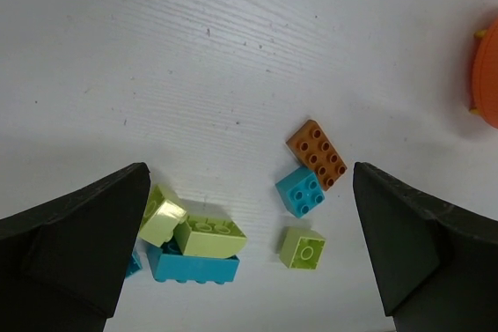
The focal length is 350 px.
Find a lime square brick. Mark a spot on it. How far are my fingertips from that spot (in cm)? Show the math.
Where the fingertips would meet: pixel (248, 170), depth ≈ 14.9 cm
Lime square brick: pixel (303, 244), depth ≈ 31.2 cm
Ahead = object depth − fingertip depth = 31.2 − 14.9 = 16.3 cm
Right of the fingertips ≈ 4.4 cm
Down from the fingertips ≈ 8.5 cm
Total distance = √(ahead² + right² + down²) = √(16.3² + 4.4² + 8.5²) = 18.9 cm
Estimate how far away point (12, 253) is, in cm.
7.0
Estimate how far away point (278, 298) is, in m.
0.335
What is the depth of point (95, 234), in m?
0.105
